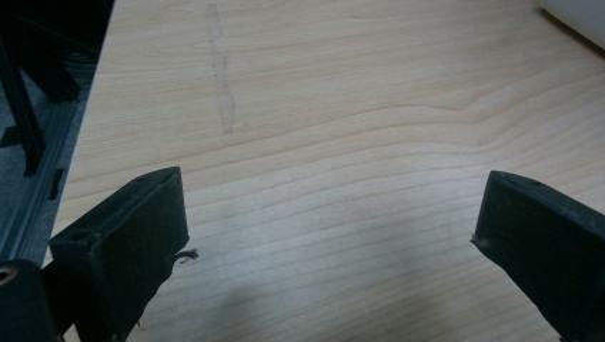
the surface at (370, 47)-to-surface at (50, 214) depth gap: 85.3 centimetres
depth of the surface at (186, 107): 17.5 centimetres
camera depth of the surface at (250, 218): 12.9 centimetres
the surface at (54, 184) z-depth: 110.1 centimetres
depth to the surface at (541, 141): 14.4 centimetres
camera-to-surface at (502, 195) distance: 8.1 centimetres
